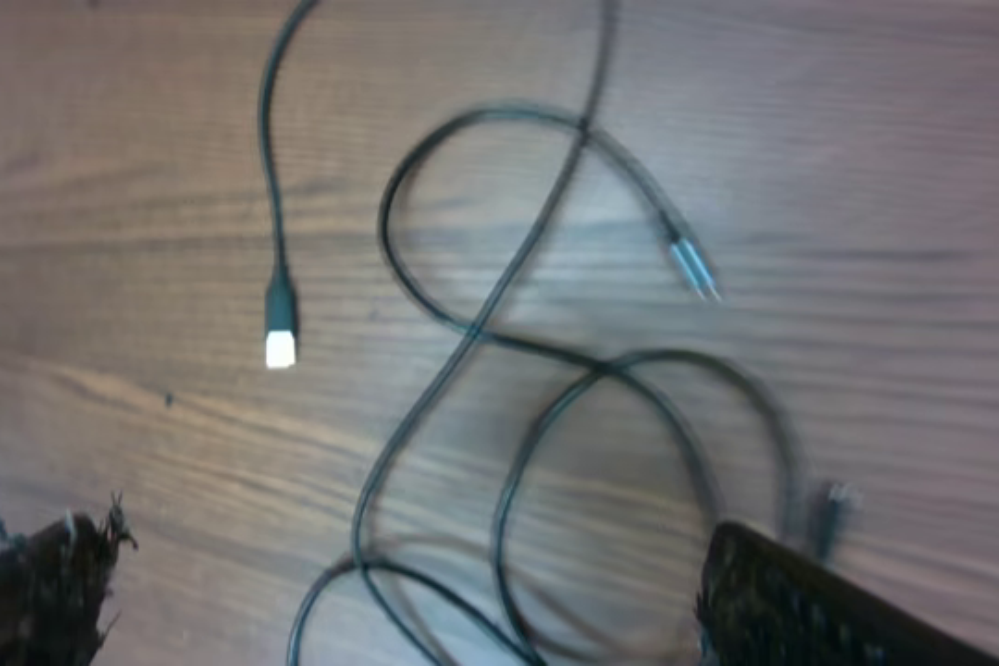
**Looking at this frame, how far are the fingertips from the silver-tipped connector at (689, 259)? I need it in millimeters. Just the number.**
211

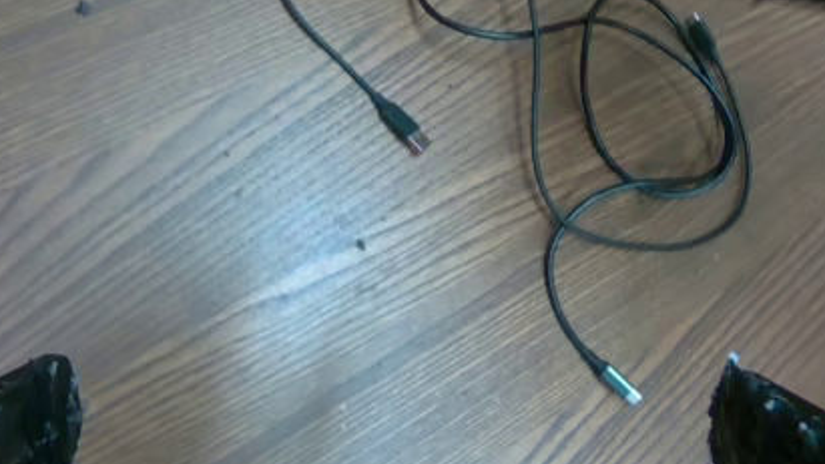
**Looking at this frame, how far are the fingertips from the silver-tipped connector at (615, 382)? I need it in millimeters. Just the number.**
377

